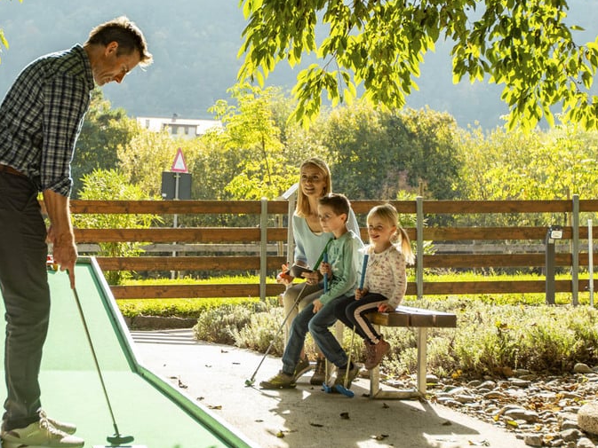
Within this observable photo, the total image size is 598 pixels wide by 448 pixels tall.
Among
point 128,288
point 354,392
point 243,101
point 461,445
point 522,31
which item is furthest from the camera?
point 243,101

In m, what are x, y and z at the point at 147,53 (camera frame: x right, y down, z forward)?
(-0.71, -0.80, 4.34)

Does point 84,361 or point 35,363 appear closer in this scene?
point 35,363

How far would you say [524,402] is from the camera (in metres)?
6.10

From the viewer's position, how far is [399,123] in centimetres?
6334

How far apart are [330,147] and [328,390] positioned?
57.4 meters

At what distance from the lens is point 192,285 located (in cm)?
1228

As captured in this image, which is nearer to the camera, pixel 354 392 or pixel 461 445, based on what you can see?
pixel 461 445

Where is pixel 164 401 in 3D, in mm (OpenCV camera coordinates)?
(-781, 1030, 5500)

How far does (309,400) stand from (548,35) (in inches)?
150

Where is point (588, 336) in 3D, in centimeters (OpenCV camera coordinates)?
(224, 87, 762)

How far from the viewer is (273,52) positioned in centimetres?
675

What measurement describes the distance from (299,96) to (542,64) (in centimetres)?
212

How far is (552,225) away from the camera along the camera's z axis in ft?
41.8

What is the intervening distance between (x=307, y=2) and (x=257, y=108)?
18.6 meters

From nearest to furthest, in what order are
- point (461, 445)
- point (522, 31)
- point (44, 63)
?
point (44, 63) → point (461, 445) → point (522, 31)

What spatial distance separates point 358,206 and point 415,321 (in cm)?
670

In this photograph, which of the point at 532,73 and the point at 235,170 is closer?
the point at 532,73

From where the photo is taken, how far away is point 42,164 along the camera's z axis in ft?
13.0

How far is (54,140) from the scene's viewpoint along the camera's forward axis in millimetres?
3972

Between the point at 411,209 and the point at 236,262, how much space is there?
8.27ft

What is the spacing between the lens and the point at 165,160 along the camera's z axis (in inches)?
1941

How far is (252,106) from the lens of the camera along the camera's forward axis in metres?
24.8
